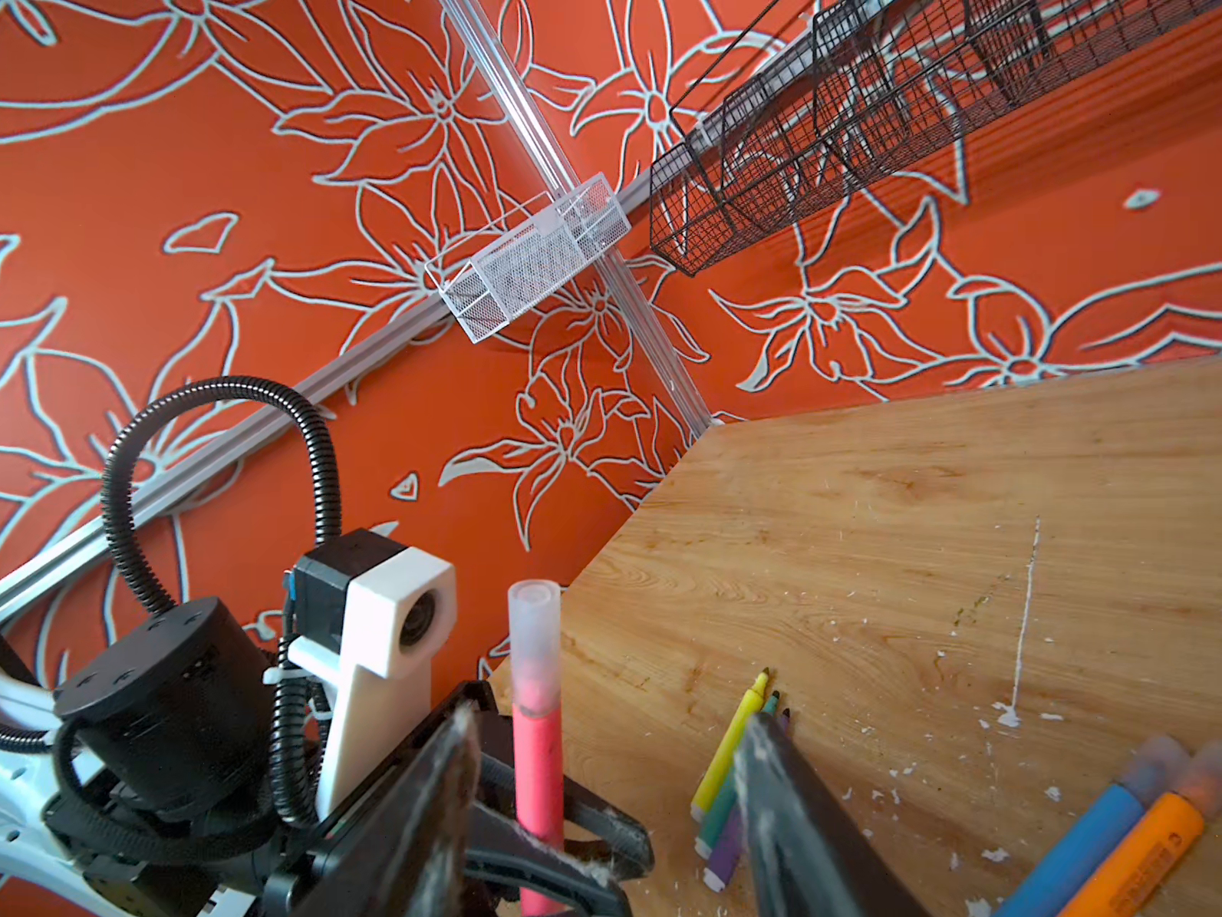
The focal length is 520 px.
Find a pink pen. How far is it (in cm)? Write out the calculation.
Position in the image: (530, 596)
Edges: (534, 580), (537, 838)
Size in the image = sqrt((537 - 534)^2 + (838 - 580)^2) = 258 px
Real size ≈ 7.9 cm
Distance = focal length * real size / size in the image = 520 * 7.9 / 258 = 15.9 cm
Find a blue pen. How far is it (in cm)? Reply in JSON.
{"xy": [1159, 762], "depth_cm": 25.5}
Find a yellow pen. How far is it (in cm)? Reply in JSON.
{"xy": [714, 769], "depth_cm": 38.7}
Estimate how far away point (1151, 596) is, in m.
0.322
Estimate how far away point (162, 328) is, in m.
0.589
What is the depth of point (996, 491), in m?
0.456
